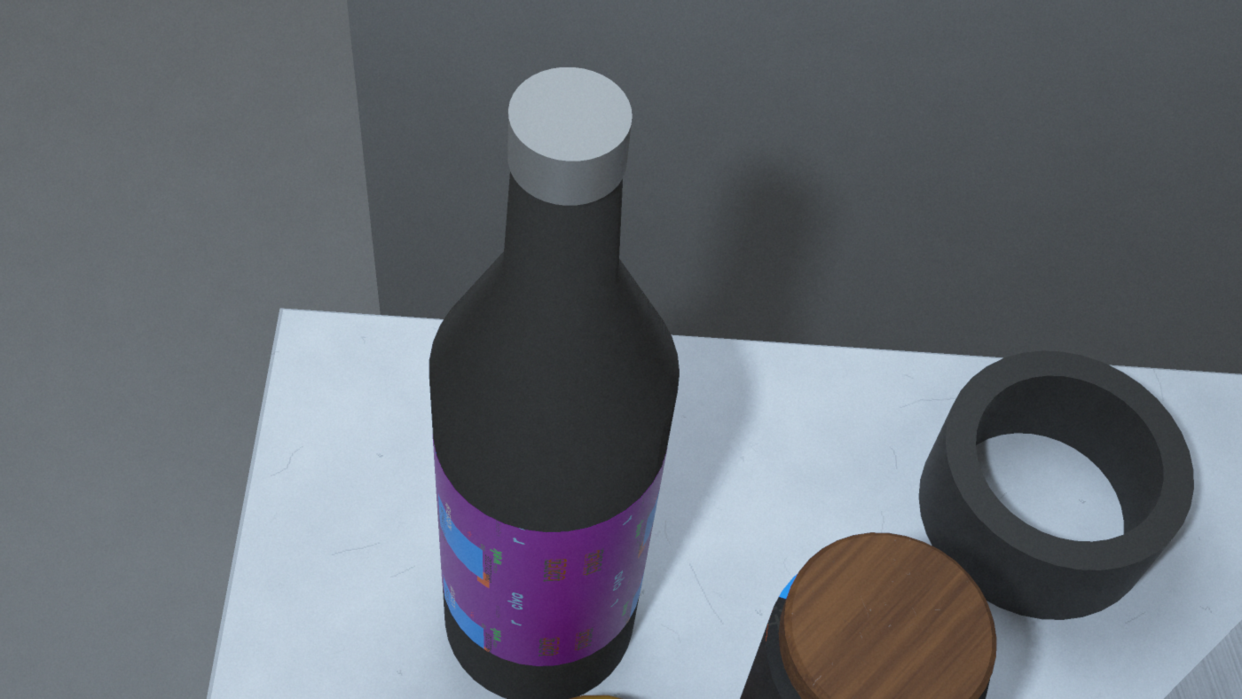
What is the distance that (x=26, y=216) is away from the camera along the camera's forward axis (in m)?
1.82

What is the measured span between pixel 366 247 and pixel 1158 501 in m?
1.31

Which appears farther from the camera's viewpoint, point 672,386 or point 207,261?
point 207,261

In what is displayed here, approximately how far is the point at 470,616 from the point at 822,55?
0.49m

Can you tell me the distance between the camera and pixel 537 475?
1.505 feet

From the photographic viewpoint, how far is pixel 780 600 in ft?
1.66

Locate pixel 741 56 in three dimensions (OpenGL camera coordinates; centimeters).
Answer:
(7.1, 17.4, -93.6)

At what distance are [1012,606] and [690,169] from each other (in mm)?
455

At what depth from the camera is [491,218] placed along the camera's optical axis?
3.533ft

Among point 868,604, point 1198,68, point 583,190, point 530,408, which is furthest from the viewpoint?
point 1198,68

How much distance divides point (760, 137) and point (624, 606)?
1.605 ft

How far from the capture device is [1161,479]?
63.5cm

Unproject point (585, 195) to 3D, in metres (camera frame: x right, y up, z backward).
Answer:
(-0.009, 0.038, -0.387)

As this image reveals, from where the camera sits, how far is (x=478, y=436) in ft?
1.50

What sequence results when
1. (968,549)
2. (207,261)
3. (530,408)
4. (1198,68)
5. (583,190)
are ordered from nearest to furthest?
1. (583,190)
2. (530,408)
3. (968,549)
4. (1198,68)
5. (207,261)

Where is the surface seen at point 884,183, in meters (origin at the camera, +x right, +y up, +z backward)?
(0.172, 0.108, -1.030)

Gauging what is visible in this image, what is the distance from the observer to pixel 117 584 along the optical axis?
1.58 m

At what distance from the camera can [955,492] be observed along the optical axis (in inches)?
24.74

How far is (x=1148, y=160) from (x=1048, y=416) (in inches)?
15.01

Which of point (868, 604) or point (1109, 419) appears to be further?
point (1109, 419)

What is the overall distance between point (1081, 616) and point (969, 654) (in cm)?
19.0

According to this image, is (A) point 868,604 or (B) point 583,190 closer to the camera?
(B) point 583,190

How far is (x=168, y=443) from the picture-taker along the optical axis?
167.0 centimetres
